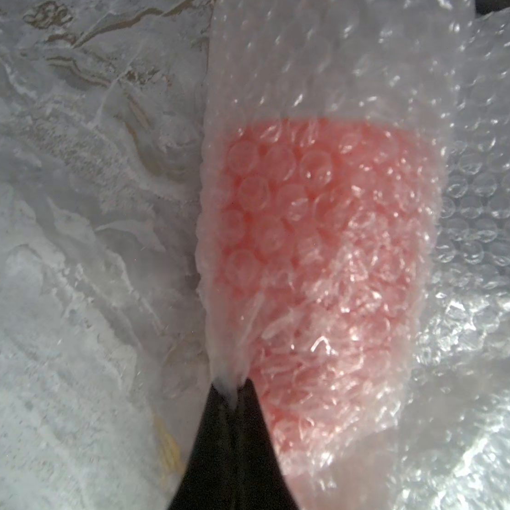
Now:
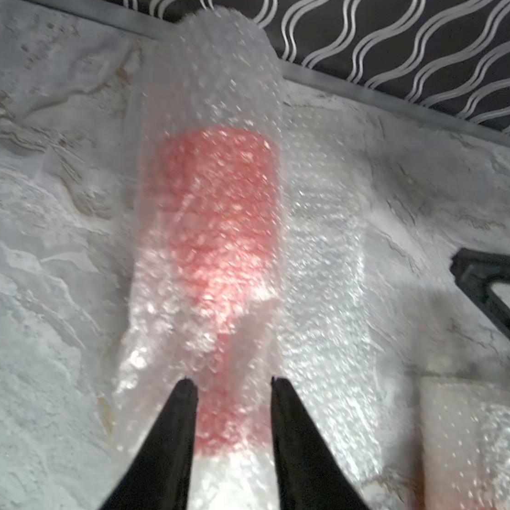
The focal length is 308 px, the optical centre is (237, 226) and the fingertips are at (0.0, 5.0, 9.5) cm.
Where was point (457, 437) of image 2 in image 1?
out of view
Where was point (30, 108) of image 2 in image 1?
[95, 29]
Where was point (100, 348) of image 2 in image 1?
[160, 352]
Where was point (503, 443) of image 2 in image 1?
out of view
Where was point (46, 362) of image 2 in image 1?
[94, 361]
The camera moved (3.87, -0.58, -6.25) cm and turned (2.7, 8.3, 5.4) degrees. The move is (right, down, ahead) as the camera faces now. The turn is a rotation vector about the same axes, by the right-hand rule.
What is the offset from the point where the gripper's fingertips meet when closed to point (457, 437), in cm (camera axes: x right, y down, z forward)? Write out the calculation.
Same point in image 1: out of view, so can't triangulate
Depth by eye ≈ 23.2 cm
Right of the camera ≈ 16.6 cm
Down from the camera ≈ 14.9 cm
Offset = (right, down, depth) - fingertips = (16.6, 14.9, 23.2) - (0.0, 5.0, 9.5) = (16.6, 9.9, 13.7) cm
Would closing now pinch that exact spot? no
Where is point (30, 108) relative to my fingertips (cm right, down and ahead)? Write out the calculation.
Same point in image 1: (95, 29)
Lens distortion: small
Corrected for the turn = (95, 29) rotated by (-2.7, -8.3, -5.4) degrees = (23, 50)
Parallax in y = 50 - 108 = -58 px
Pixels from centre = 50 - 226 = -176 px
Depth = (focal length × move down - pixels from centre × move ahead) / parallax = (308 × (-0.58) - (-176) × (-6.25)) / (-58) = (-178.64 - 1100) / (-58) = -1278.64 / (-58) = 22.0 cm
Right of the camera ≈ -14.8 cm
Down from the camera ≈ -7.9 cm
Offset = (right, down, depth) - fingertips = (-14.8, -7.9, 22.0) - (0.0, 5.0, 9.5) = (-14.8, -12.9, 12.5) cm
Would closing now pinch that exact spot? no
